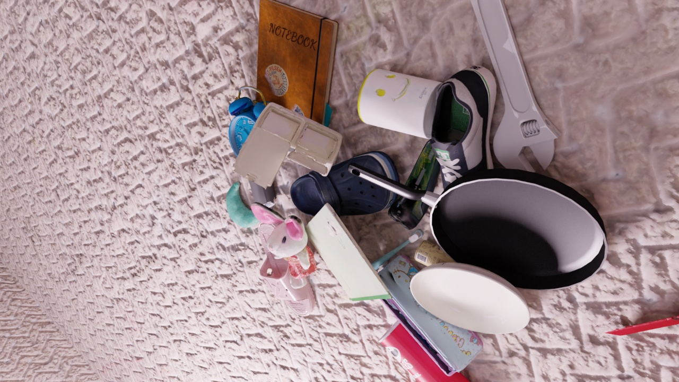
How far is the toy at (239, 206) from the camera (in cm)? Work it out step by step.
Opposite edges: (233, 184), (253, 227)
Physical span parallel to the image plane ≈ 10.7 cm
Span in pixels = √((253 - 233)² + (227 - 184)²) = 47 px
Focal length ≈ 490 px
Depth = focal length × physical span / span in pixels = 490 × 10.7 / 47 = 111.6 cm
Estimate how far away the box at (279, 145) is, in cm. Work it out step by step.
Opposite edges: (248, 135), (328, 173)
Physical span parallel to the image plane ≈ 13.8 cm
Span in pixels = √((328 - 248)² + (173 - 135)²) = 89 px
Depth = focal length × physical span / span in pixels = 490 × 13.8 / 89 = 76.0 cm
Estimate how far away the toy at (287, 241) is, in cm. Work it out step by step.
Opposite edges: (265, 205), (295, 279)
Physical span parallel to the image plane ≈ 15.9 cm
Span in pixels = √((295 - 265)² + (279 - 205)²) = 80 px
Depth = focal length × physical span / span in pixels = 490 × 15.9 / 80 = 97.4 cm
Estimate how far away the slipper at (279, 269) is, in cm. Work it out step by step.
Opposite edges: (257, 228), (311, 313)
Physical span parallel to the image plane ≈ 22.0 cm
Span in pixels = √((311 - 257)² + (313 - 228)²) = 101 px
Depth = focal length × physical span / span in pixels = 490 × 22.0 / 101 = 106.7 cm
